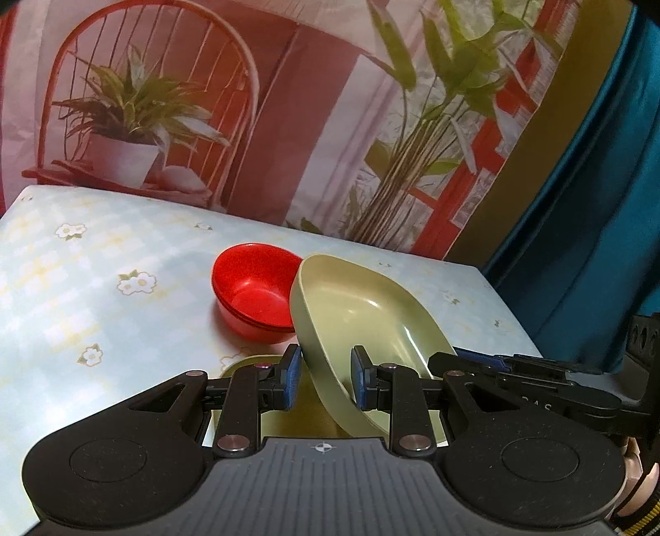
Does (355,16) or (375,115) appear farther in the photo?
(375,115)

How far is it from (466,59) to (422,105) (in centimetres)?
12.7

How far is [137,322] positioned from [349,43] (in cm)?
46.2

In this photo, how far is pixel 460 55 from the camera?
379mm

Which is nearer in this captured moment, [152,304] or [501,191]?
[152,304]

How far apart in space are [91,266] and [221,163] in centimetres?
28.2

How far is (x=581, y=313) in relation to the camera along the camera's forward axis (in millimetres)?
435

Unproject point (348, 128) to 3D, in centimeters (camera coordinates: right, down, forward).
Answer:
(4.4, -24.1, 46.3)

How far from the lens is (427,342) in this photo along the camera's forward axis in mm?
211

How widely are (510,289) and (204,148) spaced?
0.746 meters

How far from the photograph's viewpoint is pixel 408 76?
0.408 meters

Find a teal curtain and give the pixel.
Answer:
(597, 206)

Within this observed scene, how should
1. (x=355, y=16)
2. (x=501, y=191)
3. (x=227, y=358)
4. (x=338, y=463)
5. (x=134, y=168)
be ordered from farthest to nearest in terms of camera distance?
(x=501, y=191) → (x=134, y=168) → (x=355, y=16) → (x=227, y=358) → (x=338, y=463)

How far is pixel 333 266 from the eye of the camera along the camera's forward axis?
0.204 meters

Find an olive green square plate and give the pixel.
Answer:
(371, 313)

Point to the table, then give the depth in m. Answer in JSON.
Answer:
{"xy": [82, 288], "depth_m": 0.240}

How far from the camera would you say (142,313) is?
0.257m

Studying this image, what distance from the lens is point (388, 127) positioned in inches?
18.44

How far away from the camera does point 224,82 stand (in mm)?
375

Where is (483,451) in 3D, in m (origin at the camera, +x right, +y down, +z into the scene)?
(0.034, 0.037, 0.050)
